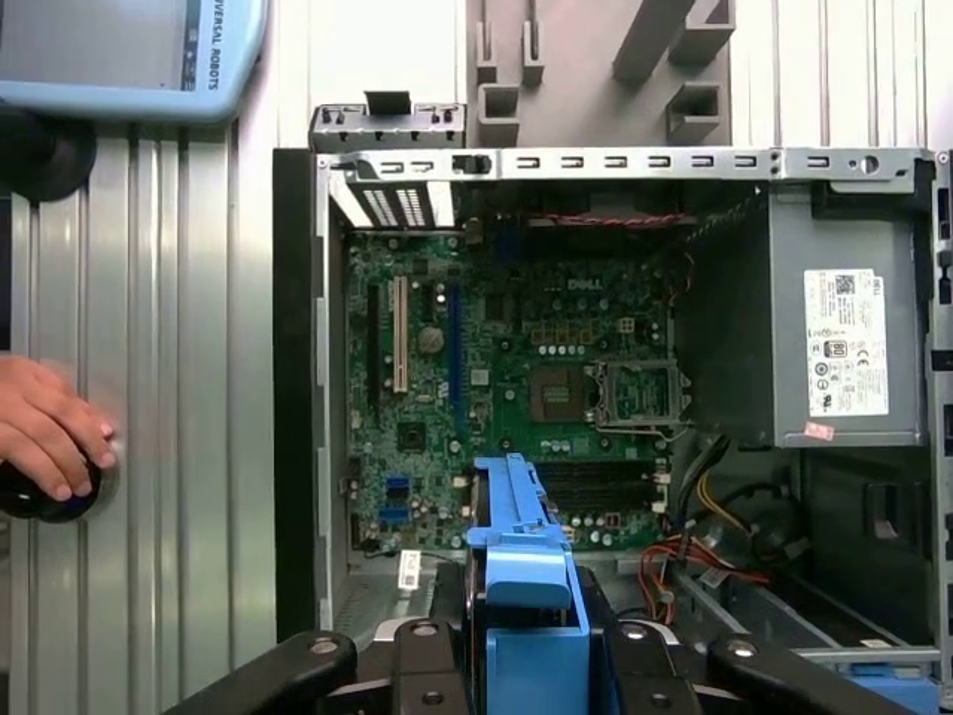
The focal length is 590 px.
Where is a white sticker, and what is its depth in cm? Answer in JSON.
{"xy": [845, 304], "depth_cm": 30.9}
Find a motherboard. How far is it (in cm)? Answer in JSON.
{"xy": [492, 349], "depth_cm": 44.7}
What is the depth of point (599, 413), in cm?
44.3
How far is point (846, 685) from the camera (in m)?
0.10
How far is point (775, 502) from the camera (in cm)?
45.4
